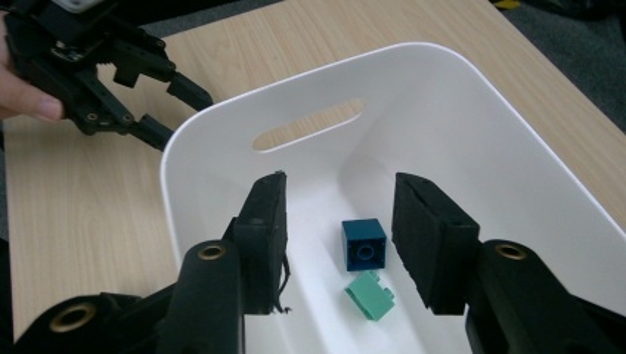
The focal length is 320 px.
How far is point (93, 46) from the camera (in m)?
0.234
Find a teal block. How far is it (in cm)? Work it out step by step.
Position in the image: (372, 298)
Endpoints: (359, 306), (381, 287)
Apparent span = √((381 - 359)² + (306 - 287)²) = 29 px
True span ≈ 2.1 cm
Depth = focal length · true span / apparent span = 320 · 2.1 / 29 = 23.2 cm
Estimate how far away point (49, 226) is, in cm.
29.4
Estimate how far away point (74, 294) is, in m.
0.269
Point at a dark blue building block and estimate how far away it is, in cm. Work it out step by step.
Position in the image: (363, 233)
Endpoints: (343, 244), (384, 244)
Apparent span = 384 - 343 = 41 px
True span ≈ 3.3 cm
Depth = focal length · true span / apparent span = 320 · 3.3 / 41 = 25.8 cm
